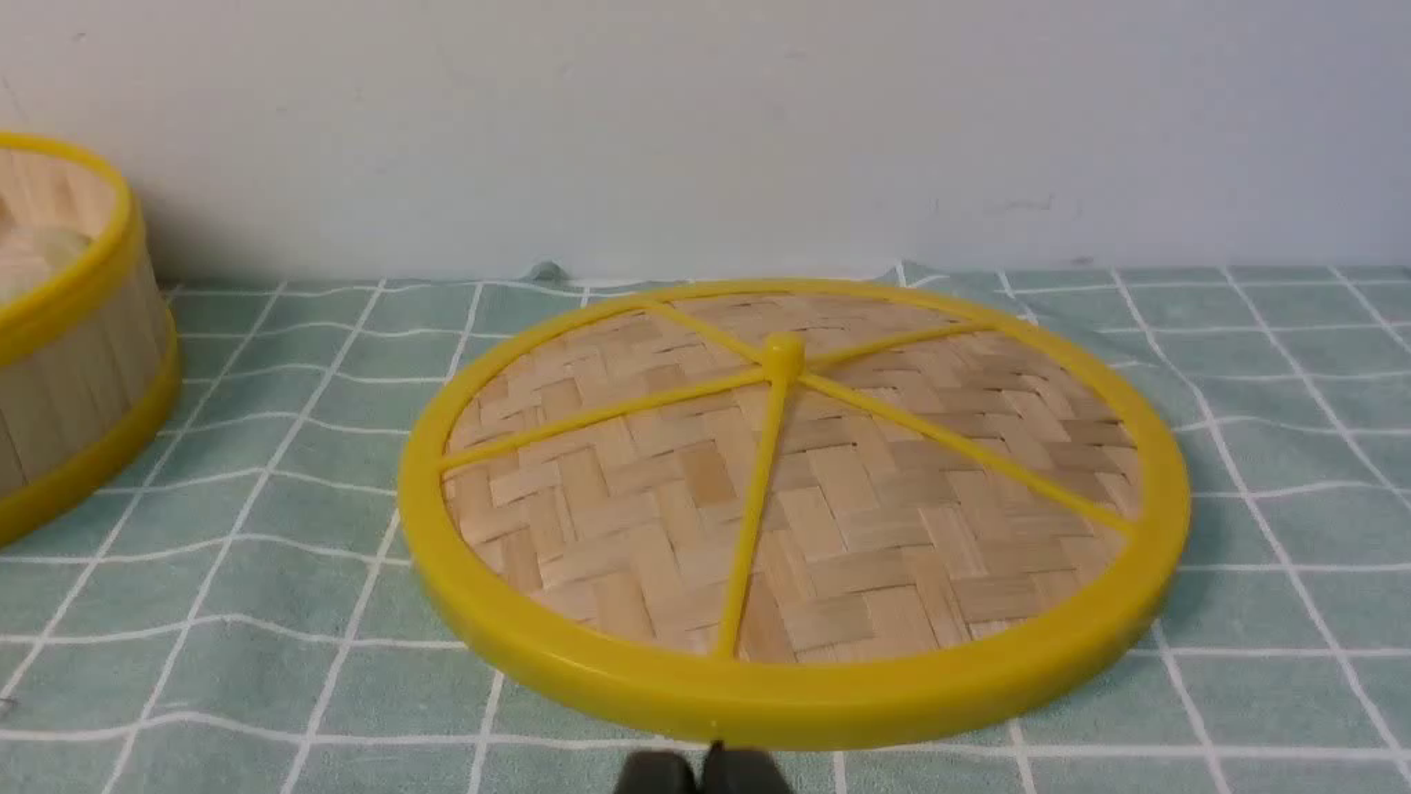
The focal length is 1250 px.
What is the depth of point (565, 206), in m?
0.559
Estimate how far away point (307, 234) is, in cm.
57.4
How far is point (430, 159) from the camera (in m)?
0.549
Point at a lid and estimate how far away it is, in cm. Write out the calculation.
Position in the image: (797, 512)
Edge pixels: (401, 514), (1190, 514)
Apparent span = 1190 - 401 = 789 px
Real span ≈ 24.5 cm
Depth = focal length * real span / apparent span = 1250 * 24.5 / 789 = 38.8 cm
